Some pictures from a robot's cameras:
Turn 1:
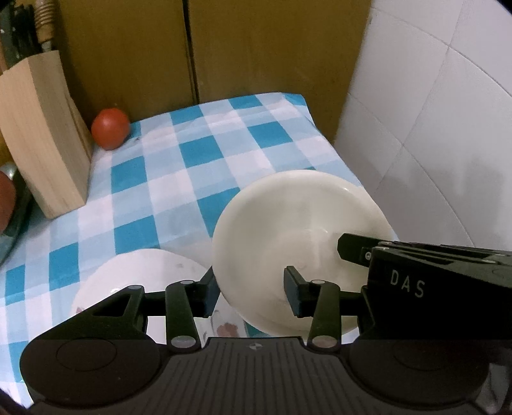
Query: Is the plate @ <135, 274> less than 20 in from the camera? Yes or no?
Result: Yes
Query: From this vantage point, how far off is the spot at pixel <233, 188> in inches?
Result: 11.7
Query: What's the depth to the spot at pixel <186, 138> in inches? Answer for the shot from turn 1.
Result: 13.7
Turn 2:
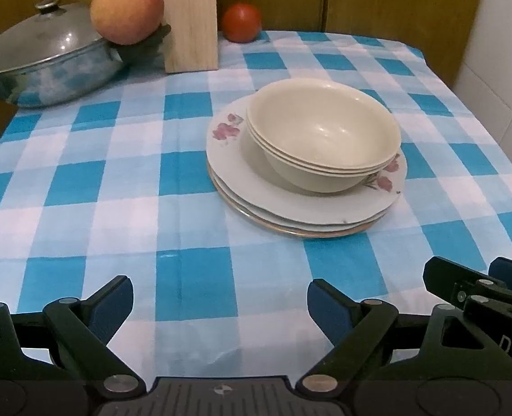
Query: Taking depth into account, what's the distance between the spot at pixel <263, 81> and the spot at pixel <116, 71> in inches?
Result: 7.6
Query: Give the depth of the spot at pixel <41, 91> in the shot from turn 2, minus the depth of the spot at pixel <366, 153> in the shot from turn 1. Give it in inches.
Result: -8.7
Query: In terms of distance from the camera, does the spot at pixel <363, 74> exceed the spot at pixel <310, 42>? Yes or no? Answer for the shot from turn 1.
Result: Yes
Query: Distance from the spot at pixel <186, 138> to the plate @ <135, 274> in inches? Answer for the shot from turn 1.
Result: 8.9
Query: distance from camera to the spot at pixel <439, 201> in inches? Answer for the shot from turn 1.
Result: 14.6
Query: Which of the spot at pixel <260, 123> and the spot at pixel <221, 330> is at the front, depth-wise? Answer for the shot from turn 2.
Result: spot at pixel <221, 330>
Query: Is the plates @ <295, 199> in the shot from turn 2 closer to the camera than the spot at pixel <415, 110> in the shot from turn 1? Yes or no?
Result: Yes
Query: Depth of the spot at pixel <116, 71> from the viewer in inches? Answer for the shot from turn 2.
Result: 15.1
